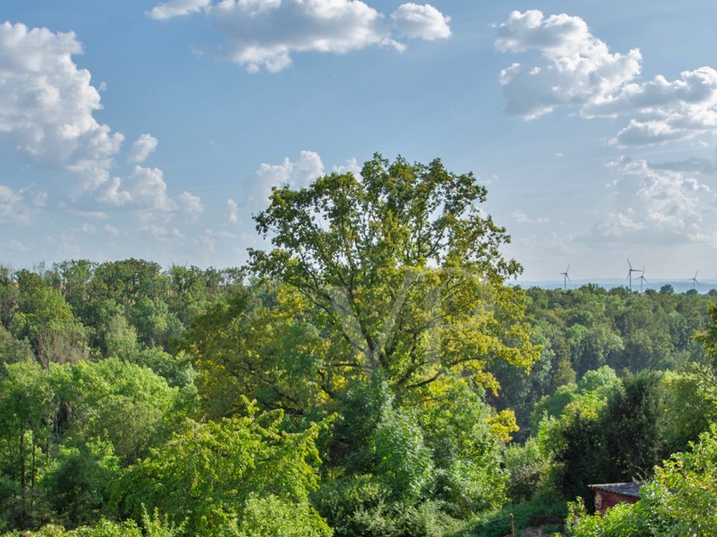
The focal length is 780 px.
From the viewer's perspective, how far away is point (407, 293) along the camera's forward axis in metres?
27.8

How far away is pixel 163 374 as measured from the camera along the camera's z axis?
61.5 meters

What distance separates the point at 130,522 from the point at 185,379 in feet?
142

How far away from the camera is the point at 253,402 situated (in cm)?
2433

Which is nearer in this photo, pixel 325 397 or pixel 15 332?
pixel 325 397

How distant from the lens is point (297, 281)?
28408 millimetres

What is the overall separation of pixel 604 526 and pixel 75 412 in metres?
50.5

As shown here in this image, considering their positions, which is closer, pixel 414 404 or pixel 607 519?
pixel 607 519

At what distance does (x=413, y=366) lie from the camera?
29138 mm

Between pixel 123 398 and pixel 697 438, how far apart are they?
3073cm

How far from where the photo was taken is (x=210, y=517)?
19.2 metres

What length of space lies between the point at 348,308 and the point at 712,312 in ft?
47.7

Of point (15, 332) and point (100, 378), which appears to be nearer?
point (100, 378)

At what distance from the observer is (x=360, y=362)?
97.0ft

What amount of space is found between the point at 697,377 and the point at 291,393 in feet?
49.8

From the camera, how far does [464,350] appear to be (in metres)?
28.3

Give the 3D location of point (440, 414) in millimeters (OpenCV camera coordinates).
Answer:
(3077, 5503, 28739)

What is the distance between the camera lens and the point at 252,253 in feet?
95.0

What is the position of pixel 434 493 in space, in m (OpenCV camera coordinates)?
(2.70, 8.02, 27.20)

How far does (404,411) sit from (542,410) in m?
51.4

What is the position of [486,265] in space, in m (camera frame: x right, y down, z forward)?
(4.72, -0.07, 28.46)

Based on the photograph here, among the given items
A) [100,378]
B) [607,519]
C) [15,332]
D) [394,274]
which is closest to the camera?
[607,519]

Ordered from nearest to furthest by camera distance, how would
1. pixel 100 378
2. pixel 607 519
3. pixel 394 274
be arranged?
pixel 607 519, pixel 394 274, pixel 100 378
